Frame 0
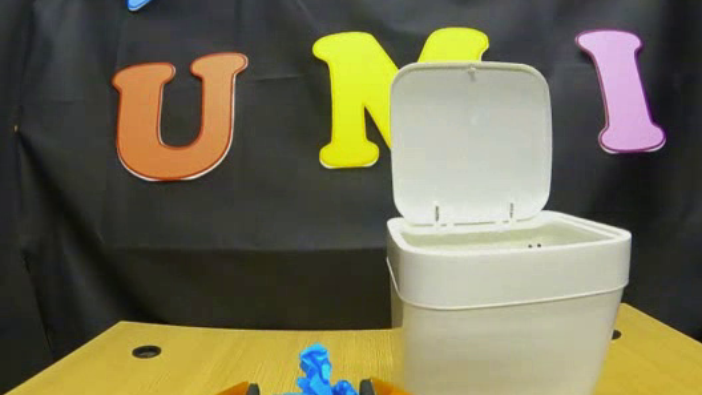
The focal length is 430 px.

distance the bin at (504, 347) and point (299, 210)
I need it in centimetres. 54.3 cm
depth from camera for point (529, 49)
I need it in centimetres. 73.2 cm
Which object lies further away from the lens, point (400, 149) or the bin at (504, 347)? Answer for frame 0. Point (400, 149)
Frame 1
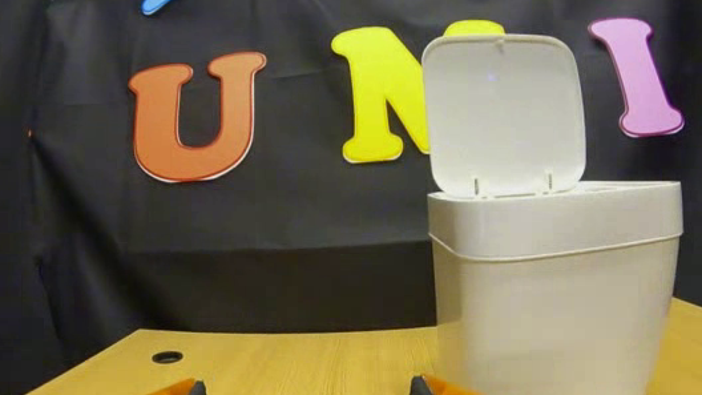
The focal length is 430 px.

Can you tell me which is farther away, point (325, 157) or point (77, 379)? Point (325, 157)
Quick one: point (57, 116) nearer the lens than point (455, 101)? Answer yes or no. No
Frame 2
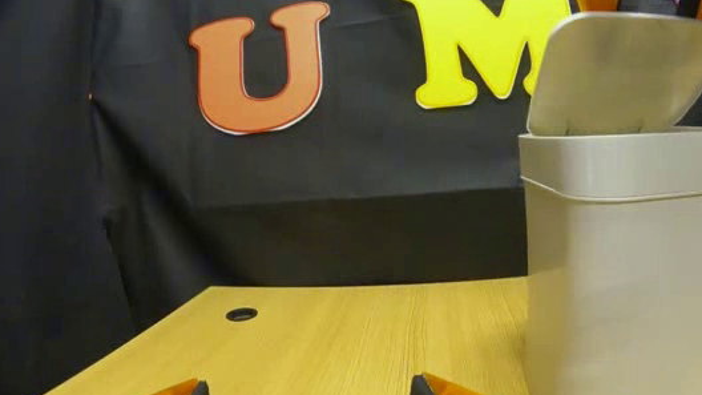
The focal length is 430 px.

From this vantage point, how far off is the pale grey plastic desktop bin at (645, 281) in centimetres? 21.6 cm
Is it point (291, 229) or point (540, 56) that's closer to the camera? Point (540, 56)
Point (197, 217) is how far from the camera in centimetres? 80.1 cm
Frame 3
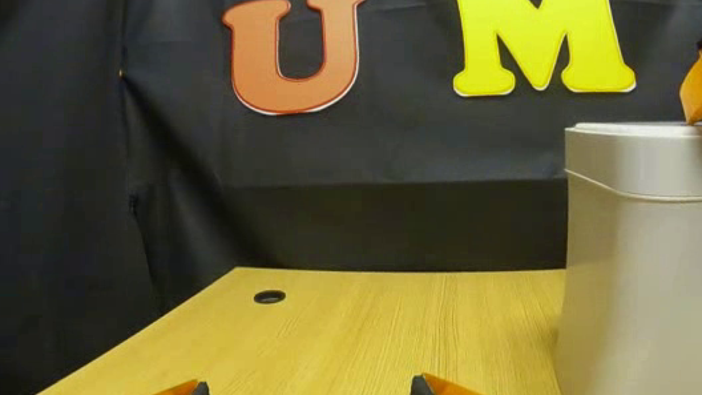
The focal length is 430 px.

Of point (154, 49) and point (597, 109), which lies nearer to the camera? Point (597, 109)
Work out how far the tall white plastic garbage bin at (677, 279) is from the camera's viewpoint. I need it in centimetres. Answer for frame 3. 20.9 cm
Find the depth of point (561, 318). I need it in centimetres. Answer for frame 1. 24.6 cm
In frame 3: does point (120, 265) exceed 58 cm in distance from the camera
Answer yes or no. Yes
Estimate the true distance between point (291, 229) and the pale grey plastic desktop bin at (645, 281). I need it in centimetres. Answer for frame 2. 63.5 cm
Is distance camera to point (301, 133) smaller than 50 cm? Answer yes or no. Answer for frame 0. No
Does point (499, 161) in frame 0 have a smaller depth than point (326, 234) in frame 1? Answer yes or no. Yes
